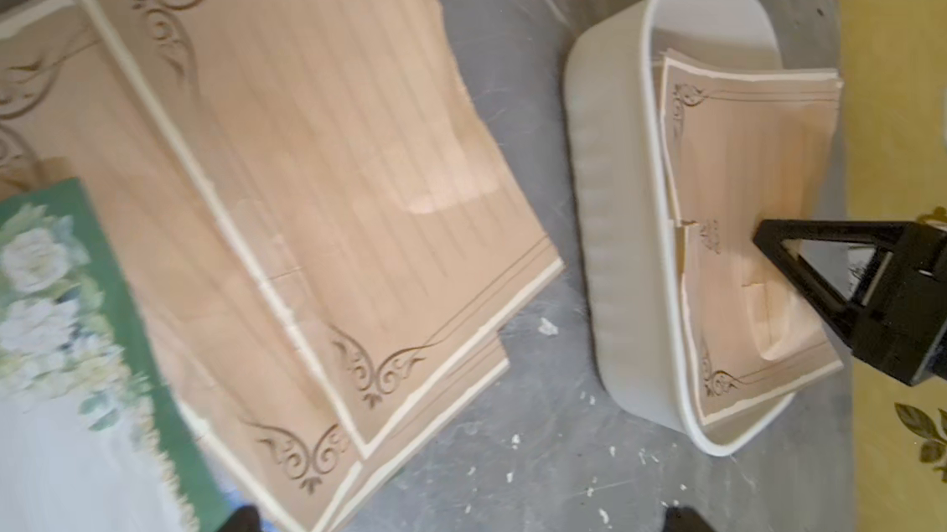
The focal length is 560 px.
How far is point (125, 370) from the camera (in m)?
0.173
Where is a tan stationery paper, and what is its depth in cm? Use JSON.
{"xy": [264, 18], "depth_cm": 20.5}
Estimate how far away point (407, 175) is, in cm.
24.2
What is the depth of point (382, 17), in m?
0.232
